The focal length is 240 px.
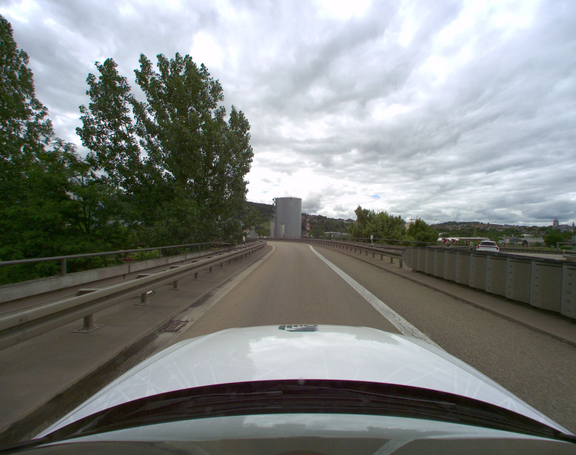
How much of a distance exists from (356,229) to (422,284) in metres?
23.4

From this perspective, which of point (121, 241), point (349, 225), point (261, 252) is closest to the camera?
point (121, 241)

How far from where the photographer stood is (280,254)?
19.1 meters

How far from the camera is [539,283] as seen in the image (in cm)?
411

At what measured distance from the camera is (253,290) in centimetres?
645

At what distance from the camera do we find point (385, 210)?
2978cm

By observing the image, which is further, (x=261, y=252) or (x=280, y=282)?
(x=261, y=252)

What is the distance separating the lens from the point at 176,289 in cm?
631

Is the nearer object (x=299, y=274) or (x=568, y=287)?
(x=568, y=287)

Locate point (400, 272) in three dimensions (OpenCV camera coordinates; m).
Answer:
(4.14, 1.64, 8.66)

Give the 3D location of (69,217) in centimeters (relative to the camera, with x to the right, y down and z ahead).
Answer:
(-1026, -46, 1164)

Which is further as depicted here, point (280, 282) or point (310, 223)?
point (310, 223)

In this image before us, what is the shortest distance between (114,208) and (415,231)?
38700 mm

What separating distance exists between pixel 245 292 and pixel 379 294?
135 inches

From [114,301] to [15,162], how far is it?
40.8ft

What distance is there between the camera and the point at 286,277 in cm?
857

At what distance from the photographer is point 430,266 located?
755 centimetres

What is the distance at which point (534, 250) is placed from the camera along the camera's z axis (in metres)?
45.9

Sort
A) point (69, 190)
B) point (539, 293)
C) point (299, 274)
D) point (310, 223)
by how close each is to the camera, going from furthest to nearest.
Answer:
point (310, 223), point (69, 190), point (299, 274), point (539, 293)

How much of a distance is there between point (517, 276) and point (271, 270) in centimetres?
764

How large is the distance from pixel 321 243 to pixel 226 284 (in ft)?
85.4

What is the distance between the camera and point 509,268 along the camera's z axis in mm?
4701

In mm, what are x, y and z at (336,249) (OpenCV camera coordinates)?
(4421, 1987, 21726)
